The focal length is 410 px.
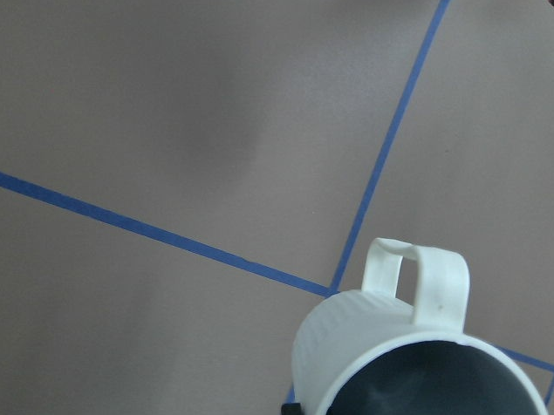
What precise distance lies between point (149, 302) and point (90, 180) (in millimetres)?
110

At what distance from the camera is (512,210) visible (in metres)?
0.485

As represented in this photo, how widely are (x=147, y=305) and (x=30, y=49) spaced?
212 millimetres

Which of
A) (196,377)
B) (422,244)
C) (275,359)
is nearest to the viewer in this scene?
(196,377)

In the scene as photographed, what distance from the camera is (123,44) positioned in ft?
1.017

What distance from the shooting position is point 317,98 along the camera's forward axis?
0.374 m

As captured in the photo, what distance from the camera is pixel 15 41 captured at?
285mm

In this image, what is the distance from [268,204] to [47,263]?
0.601 feet

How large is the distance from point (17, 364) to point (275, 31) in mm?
339

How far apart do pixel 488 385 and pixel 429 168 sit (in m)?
0.282

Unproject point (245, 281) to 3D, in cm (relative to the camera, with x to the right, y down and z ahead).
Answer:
(-2.9, 6.7, 36.9)

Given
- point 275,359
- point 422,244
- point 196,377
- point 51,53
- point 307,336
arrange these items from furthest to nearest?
point 422,244
point 275,359
point 196,377
point 51,53
point 307,336

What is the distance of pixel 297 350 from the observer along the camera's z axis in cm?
19.2

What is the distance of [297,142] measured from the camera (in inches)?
14.64

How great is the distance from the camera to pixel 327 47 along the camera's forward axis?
371 millimetres

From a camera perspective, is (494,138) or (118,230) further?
(494,138)

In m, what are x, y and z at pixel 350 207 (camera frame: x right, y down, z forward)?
(0.072, 0.000, 0.401)

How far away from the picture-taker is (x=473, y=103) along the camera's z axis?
442 mm

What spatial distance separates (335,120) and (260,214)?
0.373 feet

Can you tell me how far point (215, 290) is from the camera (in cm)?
36.0

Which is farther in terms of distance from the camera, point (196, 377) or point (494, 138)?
point (494, 138)

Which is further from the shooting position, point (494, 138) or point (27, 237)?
point (494, 138)

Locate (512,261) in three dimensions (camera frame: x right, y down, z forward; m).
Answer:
(0.289, 0.067, 0.495)
